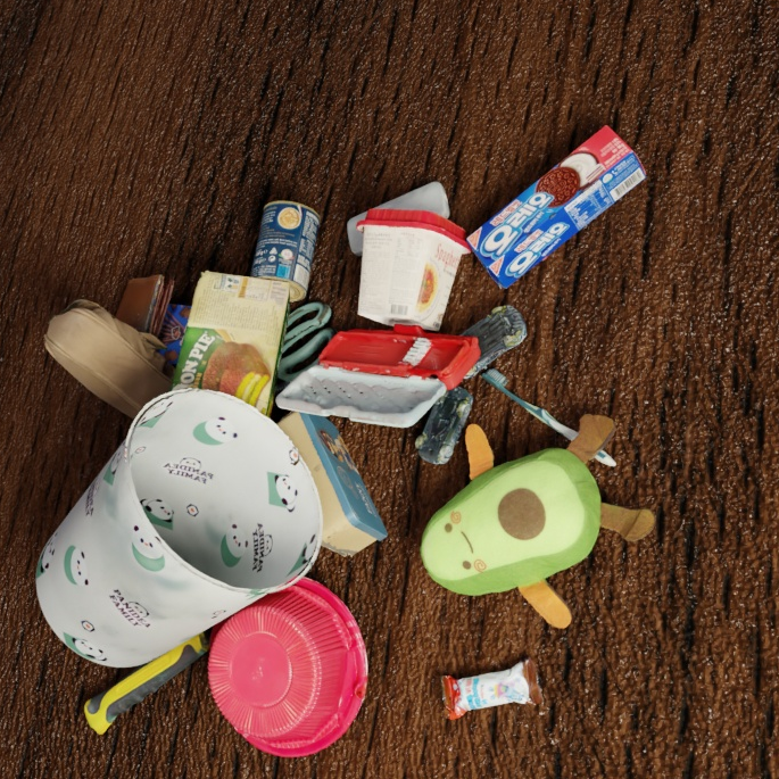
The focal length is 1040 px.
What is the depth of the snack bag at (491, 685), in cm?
103.6
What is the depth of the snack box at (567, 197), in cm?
118.3
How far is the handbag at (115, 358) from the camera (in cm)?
132.2
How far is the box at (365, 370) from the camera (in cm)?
116.7
